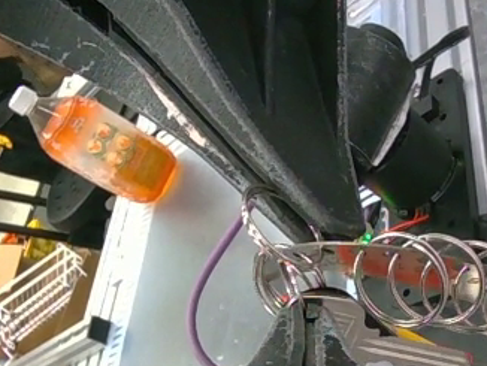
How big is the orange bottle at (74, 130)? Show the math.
Physical size ≈ 20.4 cm
Opposite edges: (14, 94), (167, 186)
Size in the image = √((167 - 14)² + (186 - 94)²) = 179 px
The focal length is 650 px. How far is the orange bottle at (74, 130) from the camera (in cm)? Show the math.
Depth = focal length × physical size / size in the image = 650 × 20.4 / 179 = 74.1 cm
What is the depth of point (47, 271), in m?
2.702
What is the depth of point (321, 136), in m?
0.166
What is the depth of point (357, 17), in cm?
67.8
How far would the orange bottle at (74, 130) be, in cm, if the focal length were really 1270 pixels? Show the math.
Depth = focal length × physical size / size in the image = 1270 × 20.4 / 179 = 144.7 cm
